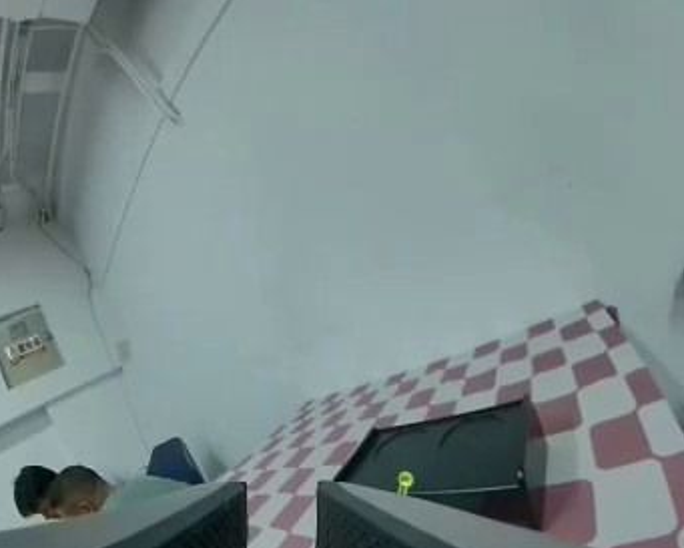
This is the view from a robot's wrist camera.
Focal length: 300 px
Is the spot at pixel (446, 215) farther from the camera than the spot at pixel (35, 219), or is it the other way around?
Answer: the spot at pixel (35, 219)
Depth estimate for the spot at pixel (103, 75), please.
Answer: ~1.31m
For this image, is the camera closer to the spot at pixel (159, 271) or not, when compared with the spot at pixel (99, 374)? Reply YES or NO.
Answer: YES
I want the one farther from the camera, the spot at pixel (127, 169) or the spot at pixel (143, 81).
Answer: the spot at pixel (127, 169)
